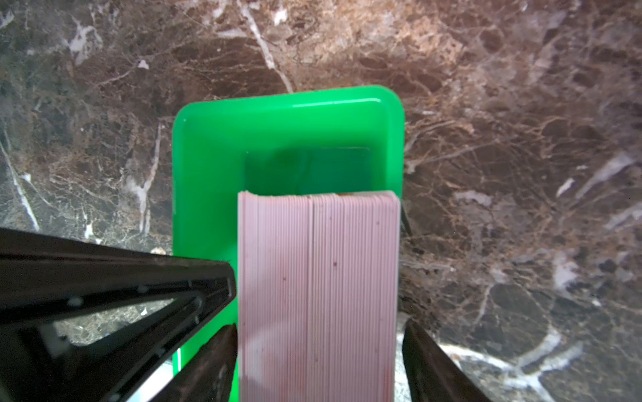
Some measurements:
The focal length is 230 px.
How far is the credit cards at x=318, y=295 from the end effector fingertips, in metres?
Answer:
About 0.030 m.
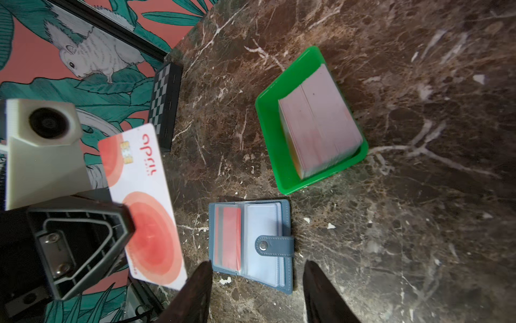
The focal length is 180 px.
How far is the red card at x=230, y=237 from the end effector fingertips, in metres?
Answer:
About 0.200 m.
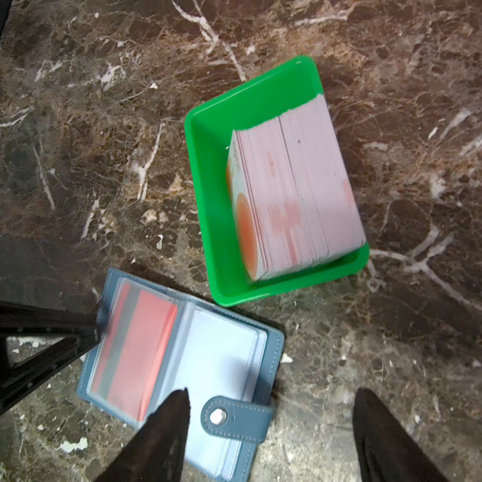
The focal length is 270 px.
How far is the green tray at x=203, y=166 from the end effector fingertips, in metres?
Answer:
About 0.146 m.
